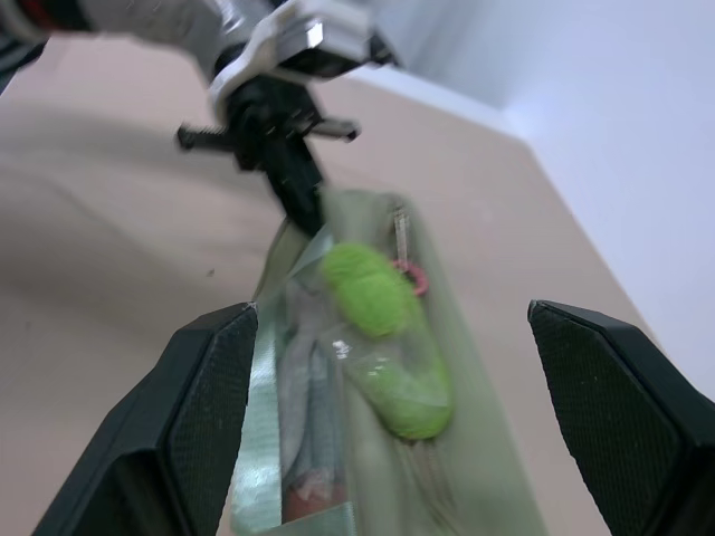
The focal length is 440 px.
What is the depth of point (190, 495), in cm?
6.4
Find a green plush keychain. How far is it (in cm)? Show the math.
Position in the image: (403, 379)
Edges: (350, 244), (422, 439)
Size in the image = √((422 - 350)² + (439 - 244)²) = 208 px
True size ≈ 9.4 cm
Depth = focal length × true size / size in the image = 440 × 9.4 / 208 = 19.9 cm
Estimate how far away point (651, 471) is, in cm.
6.3
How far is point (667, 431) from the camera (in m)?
0.060
